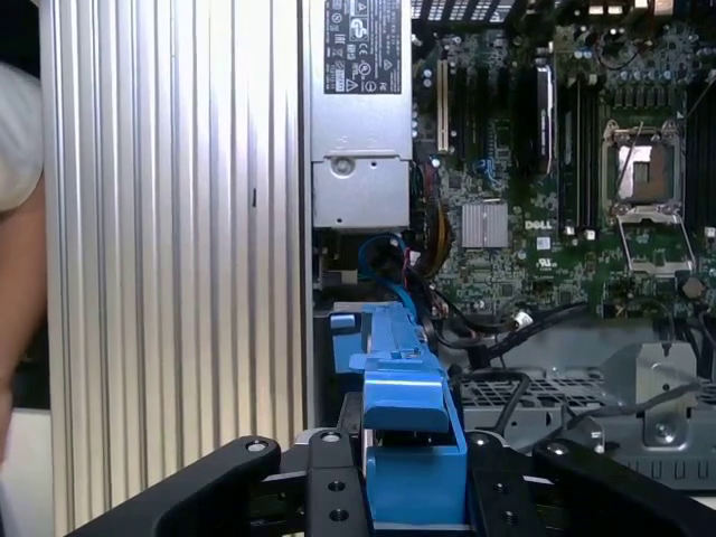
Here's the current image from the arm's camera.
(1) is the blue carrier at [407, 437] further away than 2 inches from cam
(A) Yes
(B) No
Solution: A
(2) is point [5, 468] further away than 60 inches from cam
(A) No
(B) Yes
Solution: A
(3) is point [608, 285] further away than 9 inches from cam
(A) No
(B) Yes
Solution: B
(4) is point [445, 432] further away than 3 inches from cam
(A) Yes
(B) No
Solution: A
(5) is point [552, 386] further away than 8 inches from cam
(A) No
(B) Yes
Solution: B
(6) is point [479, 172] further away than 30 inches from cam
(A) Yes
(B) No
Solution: B
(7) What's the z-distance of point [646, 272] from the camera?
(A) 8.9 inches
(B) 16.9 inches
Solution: B
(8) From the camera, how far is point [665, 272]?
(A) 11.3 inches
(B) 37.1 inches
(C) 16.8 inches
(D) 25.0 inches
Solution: C
